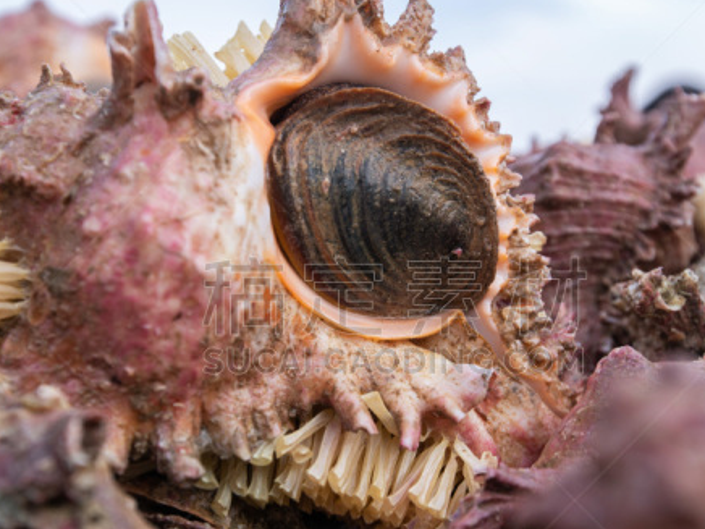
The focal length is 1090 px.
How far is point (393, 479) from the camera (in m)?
0.153
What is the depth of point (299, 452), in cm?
14.7
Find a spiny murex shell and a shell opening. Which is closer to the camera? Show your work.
Spiny murex shell: pixel (212, 248), depth ~ 13.7 cm
Shell opening: pixel (411, 86), depth ~ 16.7 cm
Comparison: 13.7 < 16.7
Closer to the camera: spiny murex shell
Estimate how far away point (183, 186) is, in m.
0.136
